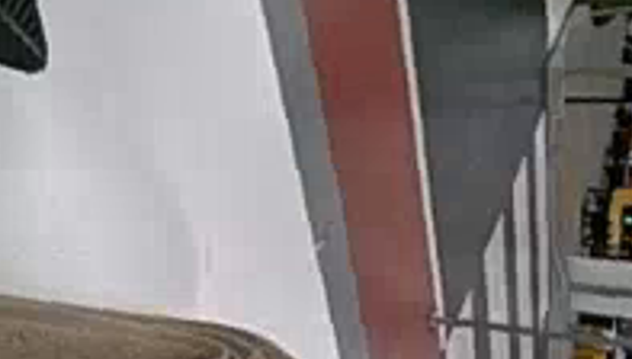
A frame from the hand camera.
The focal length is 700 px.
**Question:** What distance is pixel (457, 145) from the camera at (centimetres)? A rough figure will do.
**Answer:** 389 cm.

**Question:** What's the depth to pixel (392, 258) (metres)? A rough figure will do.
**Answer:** Approximately 3.06 m.

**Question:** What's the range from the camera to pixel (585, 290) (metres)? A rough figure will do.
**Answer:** The depth is 7.34 m.

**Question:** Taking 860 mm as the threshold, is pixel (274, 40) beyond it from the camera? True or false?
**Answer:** True

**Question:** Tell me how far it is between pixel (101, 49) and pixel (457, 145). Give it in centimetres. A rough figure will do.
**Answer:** Just about 367 cm.

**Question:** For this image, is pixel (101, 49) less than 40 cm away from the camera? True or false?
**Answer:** True

